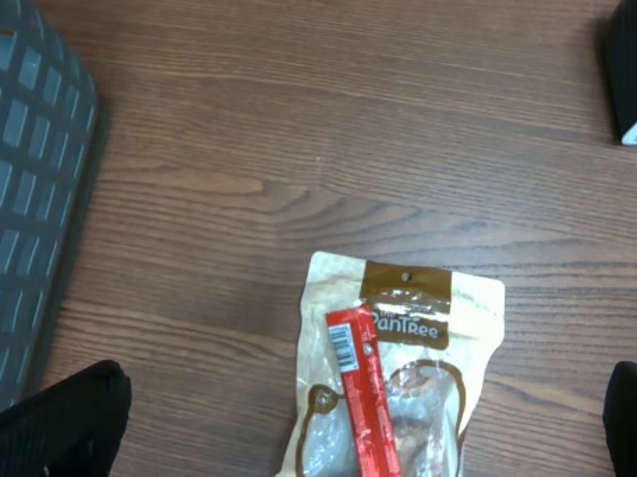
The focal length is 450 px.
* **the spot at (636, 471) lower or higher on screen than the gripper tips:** lower
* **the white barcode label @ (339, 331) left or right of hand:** left
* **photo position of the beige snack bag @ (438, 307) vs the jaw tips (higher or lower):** higher
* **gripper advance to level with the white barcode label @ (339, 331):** 0.190 metres
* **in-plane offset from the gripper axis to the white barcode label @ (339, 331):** left: 0.015 metres, down: 0.139 metres
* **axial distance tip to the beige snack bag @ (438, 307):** 0.214 metres
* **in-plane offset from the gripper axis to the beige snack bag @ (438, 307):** right: 0.059 metres, down: 0.135 metres
